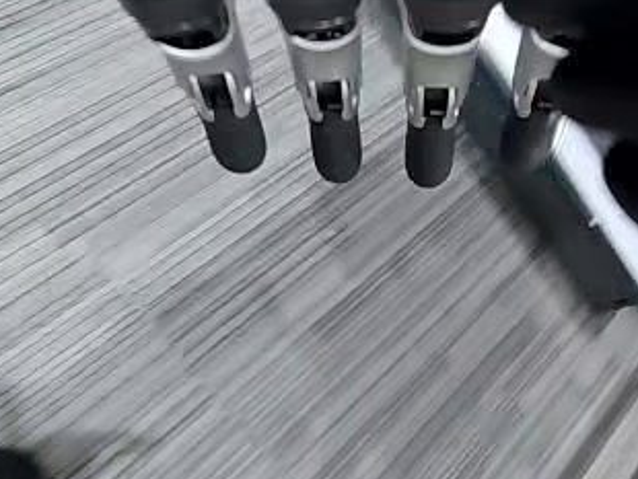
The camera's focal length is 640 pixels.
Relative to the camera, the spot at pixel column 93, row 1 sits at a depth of 0.72 m.
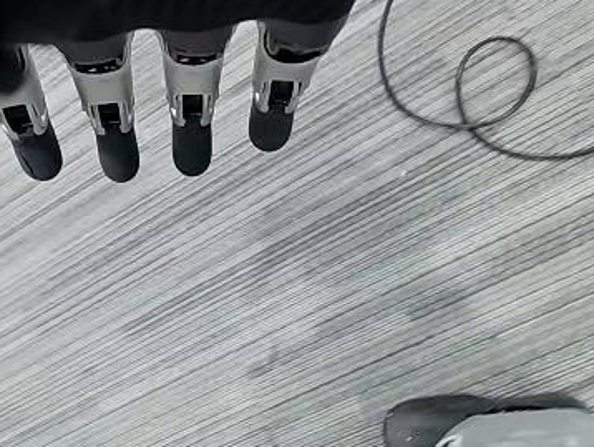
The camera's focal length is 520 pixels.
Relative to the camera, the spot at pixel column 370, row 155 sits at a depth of 0.69 m.
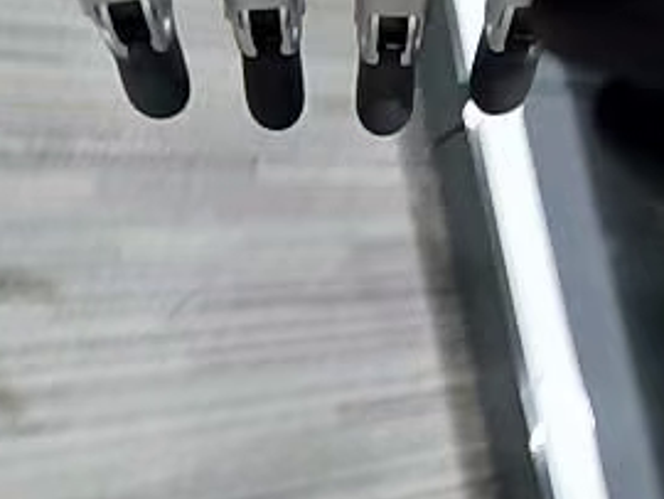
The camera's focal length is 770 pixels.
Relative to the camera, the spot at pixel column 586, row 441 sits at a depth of 0.60 m.
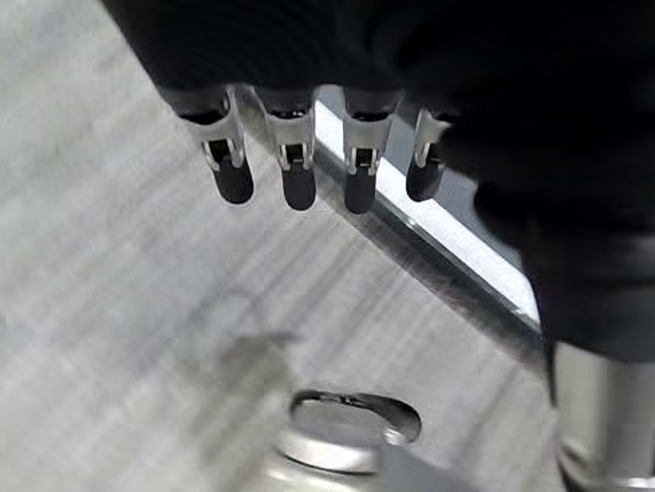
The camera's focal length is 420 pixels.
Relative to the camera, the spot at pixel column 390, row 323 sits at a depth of 0.66 m.
